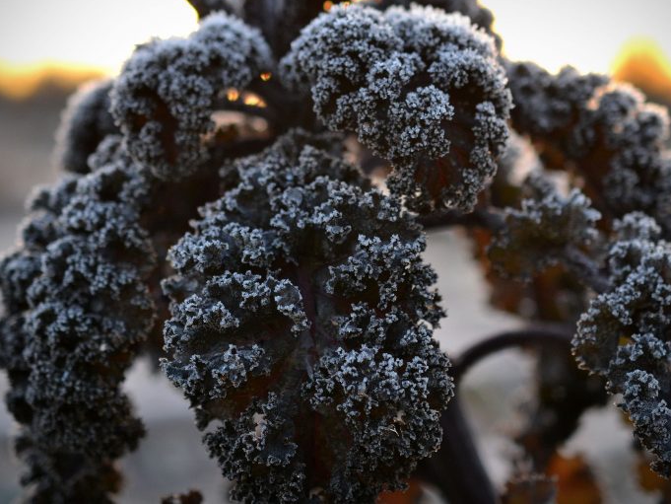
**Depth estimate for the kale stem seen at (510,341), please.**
The camera is 50.4 cm from the kale stem seen at (510,341).

